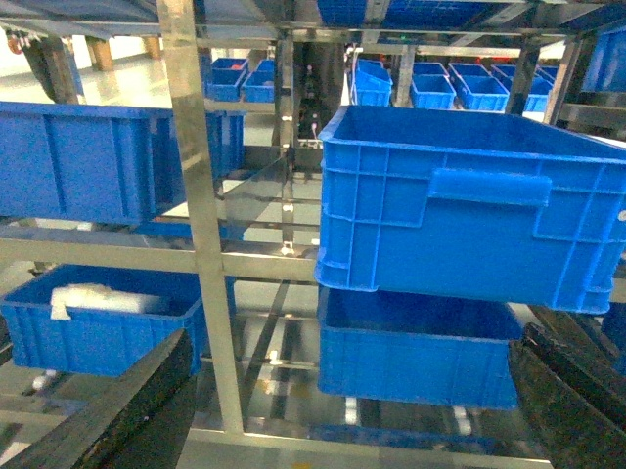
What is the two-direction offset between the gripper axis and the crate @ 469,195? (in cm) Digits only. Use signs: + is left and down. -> (-13.3, 8.0)
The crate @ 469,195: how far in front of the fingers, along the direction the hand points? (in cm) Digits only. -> 27.2
